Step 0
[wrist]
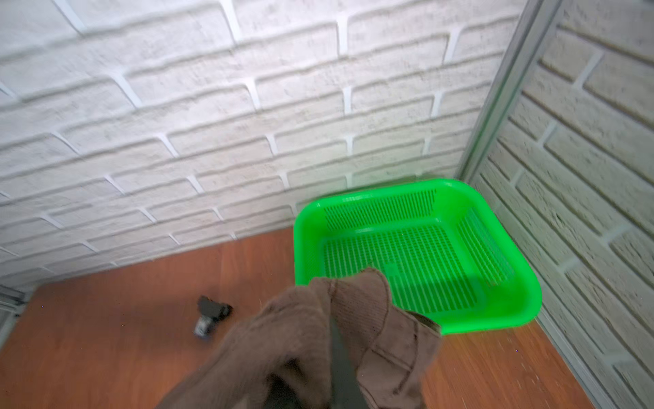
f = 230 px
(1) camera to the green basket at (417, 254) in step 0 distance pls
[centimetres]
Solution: The distance from the camera to the green basket at (417, 254) in step 0 is 50.0 centimeters.
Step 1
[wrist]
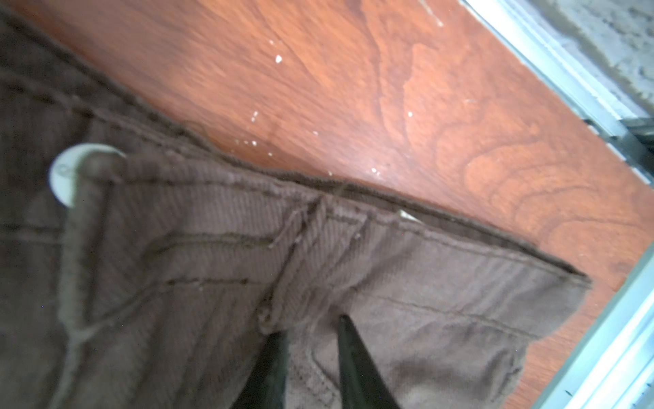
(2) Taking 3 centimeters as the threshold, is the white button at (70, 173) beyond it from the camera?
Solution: Yep.
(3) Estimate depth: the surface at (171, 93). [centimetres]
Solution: The camera's distance to the surface at (171, 93) comes out to 7.1 centimeters.
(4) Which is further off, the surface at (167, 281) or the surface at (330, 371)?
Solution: Between the surface at (167, 281) and the surface at (330, 371), the greater distance from the camera belongs to the surface at (330, 371).
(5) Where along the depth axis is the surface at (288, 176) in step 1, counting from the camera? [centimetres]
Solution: The camera's distance to the surface at (288, 176) in step 1 comes out to 8.2 centimeters.
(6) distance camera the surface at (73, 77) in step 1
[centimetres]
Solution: In camera coordinates, the surface at (73, 77) in step 1 has a depth of 6.3 centimeters.
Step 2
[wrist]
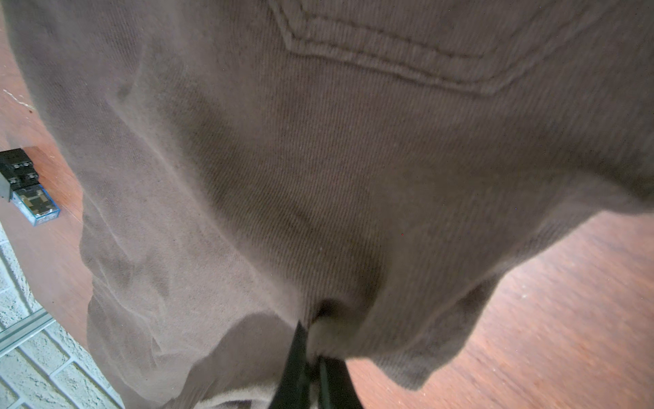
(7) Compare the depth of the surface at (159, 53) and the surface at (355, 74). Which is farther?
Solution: Out of the surface at (159, 53) and the surface at (355, 74), the one further from the camera is the surface at (159, 53).
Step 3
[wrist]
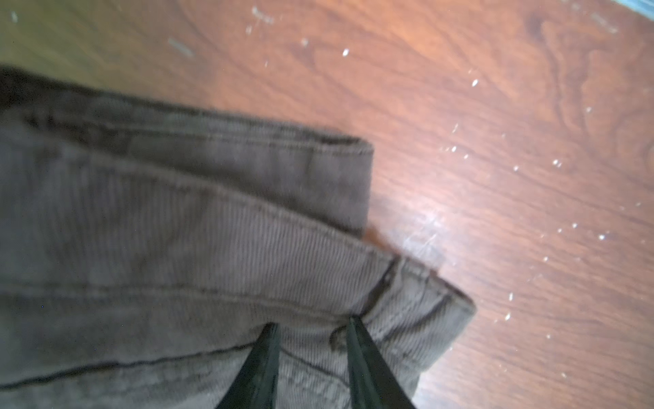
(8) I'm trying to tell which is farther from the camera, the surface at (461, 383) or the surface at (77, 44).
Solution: Of the surface at (461, 383) and the surface at (77, 44), the more distant from the viewpoint is the surface at (461, 383).
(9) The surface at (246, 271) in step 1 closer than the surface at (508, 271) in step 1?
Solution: Yep.
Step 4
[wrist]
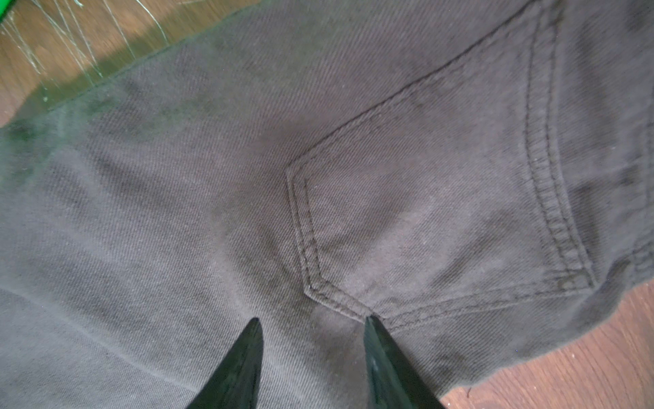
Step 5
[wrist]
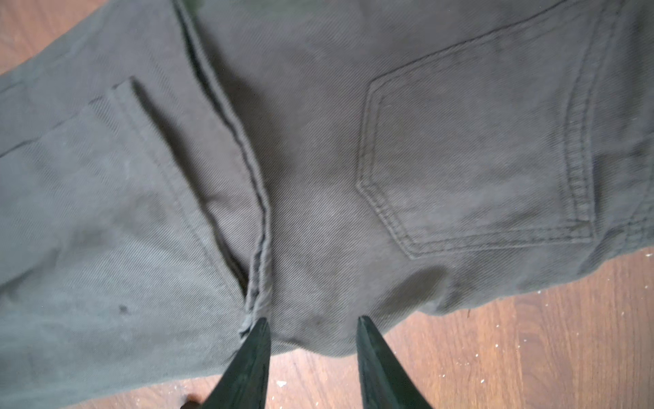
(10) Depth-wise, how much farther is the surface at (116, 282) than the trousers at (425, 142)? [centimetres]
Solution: Depth-wise, the surface at (116, 282) exceeds the trousers at (425, 142) by 2.8 centimeters.
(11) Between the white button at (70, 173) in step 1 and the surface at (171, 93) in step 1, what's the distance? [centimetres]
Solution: Taking depth into account, the white button at (70, 173) in step 1 and the surface at (171, 93) in step 1 are 3.3 centimeters apart.
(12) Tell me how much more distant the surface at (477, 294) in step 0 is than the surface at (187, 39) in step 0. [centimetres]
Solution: How much farther the surface at (477, 294) in step 0 is than the surface at (187, 39) in step 0 from the camera: 14.0 centimeters.
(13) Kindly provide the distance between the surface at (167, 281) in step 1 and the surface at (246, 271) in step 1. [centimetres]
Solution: The surface at (167, 281) in step 1 and the surface at (246, 271) in step 1 are 2.4 centimeters apart.
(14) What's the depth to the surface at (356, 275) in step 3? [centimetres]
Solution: Seen from the camera, the surface at (356, 275) in step 3 lies at a depth of 10.0 centimeters.
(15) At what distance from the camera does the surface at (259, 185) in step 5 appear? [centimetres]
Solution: In camera coordinates, the surface at (259, 185) in step 5 has a depth of 15.4 centimeters.
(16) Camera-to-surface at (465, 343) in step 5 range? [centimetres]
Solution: The camera is separated from the surface at (465, 343) in step 5 by 18.4 centimeters.
